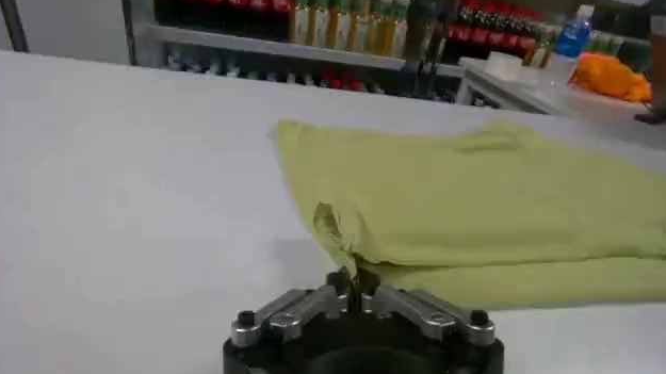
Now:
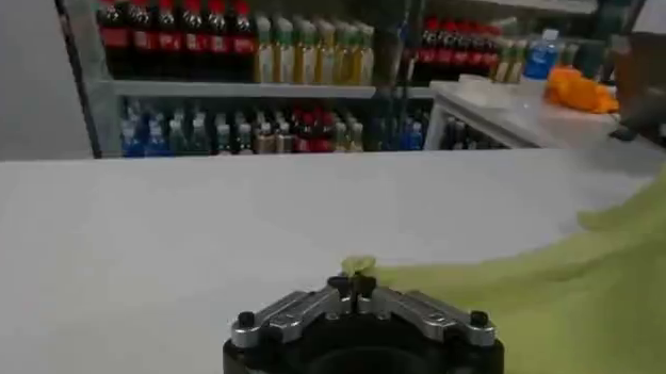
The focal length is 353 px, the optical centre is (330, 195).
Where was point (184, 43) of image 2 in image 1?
out of view
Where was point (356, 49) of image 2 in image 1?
[390, 19]
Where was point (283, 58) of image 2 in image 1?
[318, 20]
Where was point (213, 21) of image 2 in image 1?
out of view
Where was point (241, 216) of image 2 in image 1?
[255, 118]
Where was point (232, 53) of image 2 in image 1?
[270, 10]
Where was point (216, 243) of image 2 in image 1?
[231, 131]
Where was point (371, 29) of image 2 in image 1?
[407, 0]
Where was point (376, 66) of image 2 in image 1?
[408, 40]
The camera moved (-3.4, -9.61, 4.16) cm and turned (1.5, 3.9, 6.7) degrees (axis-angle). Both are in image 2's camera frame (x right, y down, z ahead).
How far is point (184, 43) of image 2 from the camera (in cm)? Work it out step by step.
In image 1: out of view, so can't triangulate
Depth by eye ≈ 106.5 cm
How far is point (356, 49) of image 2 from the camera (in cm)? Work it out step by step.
In image 1: (390, 19)
Lens distortion: small
With the camera's turn undone = (390, 19) rotated by (-1.5, -3.9, -6.7) degrees = (345, 27)
Shift in y = 27 - 49 = -22 px
Pixels from centre = 27 - 195 = -168 px
Depth = (focal length * move down - pixels from centre * move ahead) / shift = (353 * (-9.61) - (-168) * 4.16) / (-22) = (-3392.33 - (-698.88)) / (-22) = -2693.45 / (-22) = 122.4 cm
